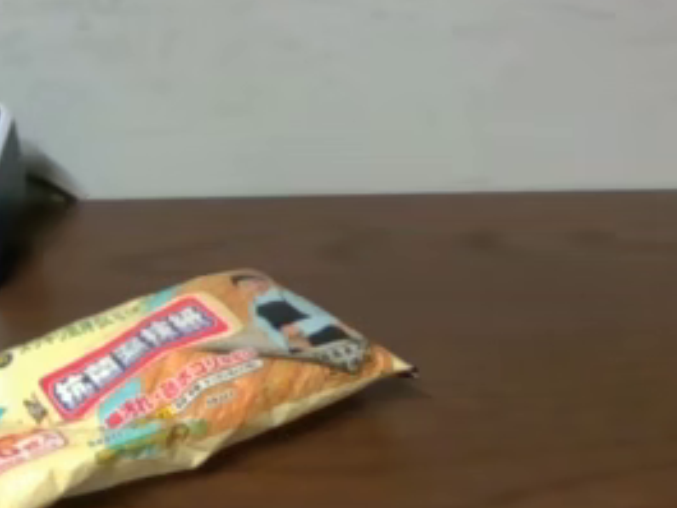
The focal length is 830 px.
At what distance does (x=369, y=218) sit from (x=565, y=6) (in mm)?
185

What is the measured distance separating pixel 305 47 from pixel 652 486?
1.170ft

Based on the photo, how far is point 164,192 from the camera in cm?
61.0

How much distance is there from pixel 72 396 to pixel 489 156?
1.205ft

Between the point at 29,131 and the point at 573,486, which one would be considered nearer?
the point at 573,486

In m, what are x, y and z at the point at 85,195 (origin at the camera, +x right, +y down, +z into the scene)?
(-0.189, -0.043, 0.610)

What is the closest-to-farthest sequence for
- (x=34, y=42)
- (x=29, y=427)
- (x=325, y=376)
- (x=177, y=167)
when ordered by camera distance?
(x=29, y=427) < (x=325, y=376) < (x=34, y=42) < (x=177, y=167)

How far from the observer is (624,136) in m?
0.60

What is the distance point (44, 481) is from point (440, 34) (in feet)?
1.29

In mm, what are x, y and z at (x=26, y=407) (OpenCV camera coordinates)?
(-129, 63, 330)

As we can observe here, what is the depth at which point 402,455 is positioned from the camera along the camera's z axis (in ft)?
1.17

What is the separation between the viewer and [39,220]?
584mm

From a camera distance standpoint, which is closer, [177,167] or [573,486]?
[573,486]

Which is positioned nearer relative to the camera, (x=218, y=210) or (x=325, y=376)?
(x=325, y=376)

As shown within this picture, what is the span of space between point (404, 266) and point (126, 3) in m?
0.25

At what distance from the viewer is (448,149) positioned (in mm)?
601

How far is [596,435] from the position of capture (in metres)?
0.37

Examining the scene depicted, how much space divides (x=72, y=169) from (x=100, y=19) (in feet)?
0.37

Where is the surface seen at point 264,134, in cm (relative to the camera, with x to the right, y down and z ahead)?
(-5.4, -8.4, 59.2)

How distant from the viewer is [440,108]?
587 mm

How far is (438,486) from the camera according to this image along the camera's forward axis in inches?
13.40

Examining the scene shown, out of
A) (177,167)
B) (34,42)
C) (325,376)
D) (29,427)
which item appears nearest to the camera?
(29,427)

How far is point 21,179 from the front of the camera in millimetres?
551
